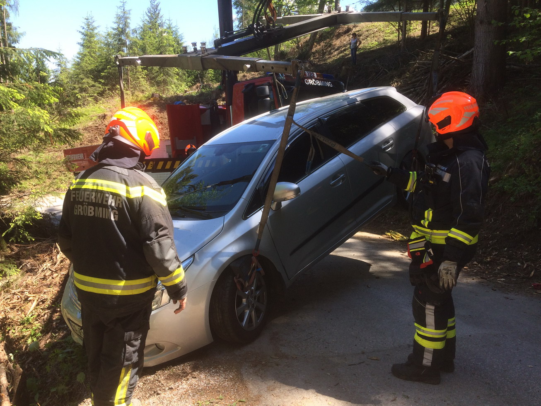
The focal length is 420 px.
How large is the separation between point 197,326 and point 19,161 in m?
4.53

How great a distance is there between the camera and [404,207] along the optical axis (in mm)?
5594

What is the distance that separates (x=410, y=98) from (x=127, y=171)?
29.8ft

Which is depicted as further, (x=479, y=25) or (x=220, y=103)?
(x=220, y=103)

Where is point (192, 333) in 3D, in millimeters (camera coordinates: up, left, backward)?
(-1004, 598, -3227)

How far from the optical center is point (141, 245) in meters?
2.42

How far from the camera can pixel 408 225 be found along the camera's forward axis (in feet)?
22.2

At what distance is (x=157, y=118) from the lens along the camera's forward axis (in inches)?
1040

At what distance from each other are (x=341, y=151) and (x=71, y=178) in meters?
5.13

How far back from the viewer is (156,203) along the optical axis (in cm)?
237

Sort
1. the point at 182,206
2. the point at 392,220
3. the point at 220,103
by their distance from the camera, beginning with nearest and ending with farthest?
1. the point at 182,206
2. the point at 392,220
3. the point at 220,103

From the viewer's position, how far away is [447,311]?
2.87 m

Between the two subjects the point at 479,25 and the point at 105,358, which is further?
the point at 479,25

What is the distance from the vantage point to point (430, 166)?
9.34 feet

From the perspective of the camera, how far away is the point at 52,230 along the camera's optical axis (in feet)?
22.7

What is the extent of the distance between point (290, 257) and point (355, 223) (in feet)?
3.42

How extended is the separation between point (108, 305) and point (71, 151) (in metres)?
7.98

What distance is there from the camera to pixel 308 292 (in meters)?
4.54

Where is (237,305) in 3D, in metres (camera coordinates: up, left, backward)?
(-0.85, 0.27, -3.47)

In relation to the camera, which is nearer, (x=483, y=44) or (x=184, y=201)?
(x=184, y=201)

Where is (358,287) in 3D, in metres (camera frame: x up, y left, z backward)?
(-0.92, -0.95, -4.55)

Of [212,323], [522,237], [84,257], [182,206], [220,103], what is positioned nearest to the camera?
[84,257]

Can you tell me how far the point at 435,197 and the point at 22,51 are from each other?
21.1ft
